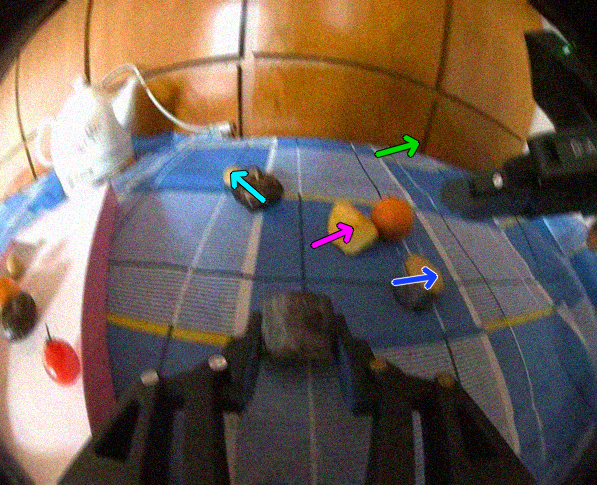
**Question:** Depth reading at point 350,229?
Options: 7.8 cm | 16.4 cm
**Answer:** 16.4 cm

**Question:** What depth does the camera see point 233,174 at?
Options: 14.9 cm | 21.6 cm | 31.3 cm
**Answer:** 21.6 cm

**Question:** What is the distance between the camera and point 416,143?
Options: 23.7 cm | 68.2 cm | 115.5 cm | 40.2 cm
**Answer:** 40.2 cm

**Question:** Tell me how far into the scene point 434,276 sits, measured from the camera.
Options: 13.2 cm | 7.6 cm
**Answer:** 13.2 cm

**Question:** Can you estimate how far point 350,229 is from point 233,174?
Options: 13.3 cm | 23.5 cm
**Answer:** 13.3 cm

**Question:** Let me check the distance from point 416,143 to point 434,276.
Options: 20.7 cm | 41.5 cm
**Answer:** 41.5 cm

